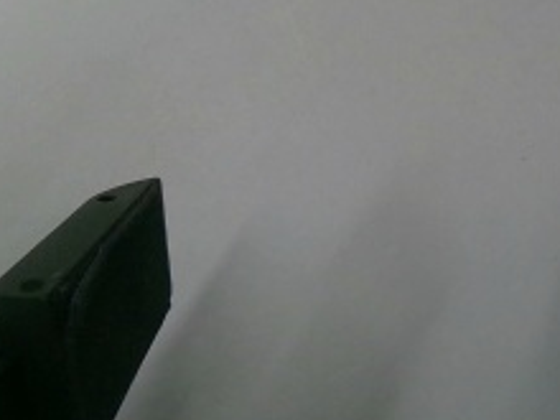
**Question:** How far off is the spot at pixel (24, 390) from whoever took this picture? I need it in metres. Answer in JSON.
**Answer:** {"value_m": 0.069}

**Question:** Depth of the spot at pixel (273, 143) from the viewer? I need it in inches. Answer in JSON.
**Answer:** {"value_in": 5.8}

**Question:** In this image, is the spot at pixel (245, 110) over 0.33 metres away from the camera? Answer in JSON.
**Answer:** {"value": false}

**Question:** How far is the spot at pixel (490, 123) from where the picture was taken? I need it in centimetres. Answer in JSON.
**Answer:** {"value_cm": 15.5}

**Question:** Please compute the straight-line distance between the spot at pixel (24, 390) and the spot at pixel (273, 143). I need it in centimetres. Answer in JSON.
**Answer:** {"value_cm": 9.1}

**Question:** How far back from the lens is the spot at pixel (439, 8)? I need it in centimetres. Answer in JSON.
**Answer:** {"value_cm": 17.2}

